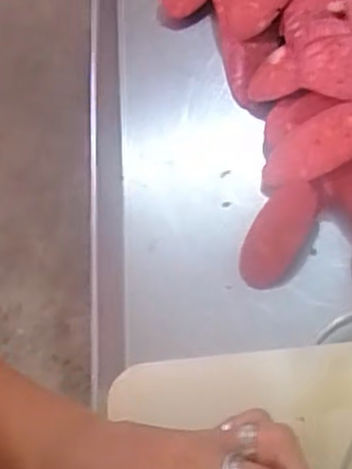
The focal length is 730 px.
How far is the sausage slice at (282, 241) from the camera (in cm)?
43.2
